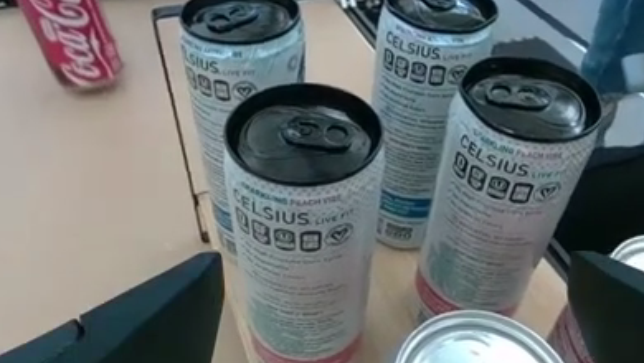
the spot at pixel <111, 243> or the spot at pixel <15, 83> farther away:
The spot at pixel <15, 83>
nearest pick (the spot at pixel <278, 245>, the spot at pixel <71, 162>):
The spot at pixel <278, 245>
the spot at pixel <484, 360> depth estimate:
0.168m
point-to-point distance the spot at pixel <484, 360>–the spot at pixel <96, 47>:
0.490m
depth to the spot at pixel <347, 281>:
0.203m
